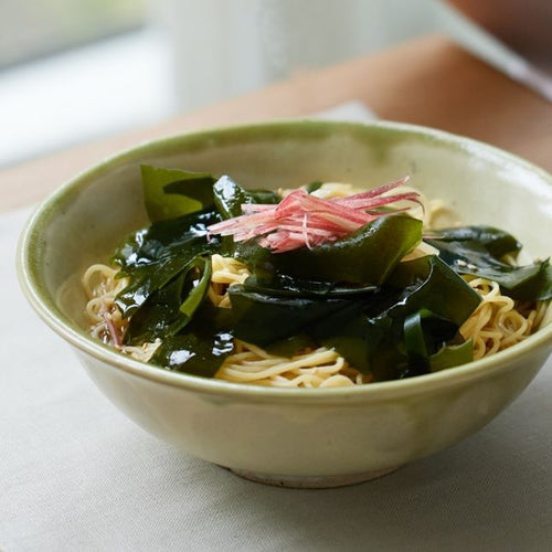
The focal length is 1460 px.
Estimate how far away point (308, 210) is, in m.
0.527
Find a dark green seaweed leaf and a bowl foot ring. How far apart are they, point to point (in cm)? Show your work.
Dark green seaweed leaf: pixel (362, 318), depth: about 51.0 cm
Bowl foot ring: pixel (314, 479), depth: about 51.3 cm
Offset in the image plane: about 5.9 cm
Depth offset = 51.3 - 51.0 = 0.3 cm
Straight-line distance = sqrt(offset in the image plane^2 + depth offset^2) = sqrt(5.9^2 + 0.3^2) = 5.9 cm
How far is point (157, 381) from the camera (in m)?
0.463
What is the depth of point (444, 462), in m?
0.526
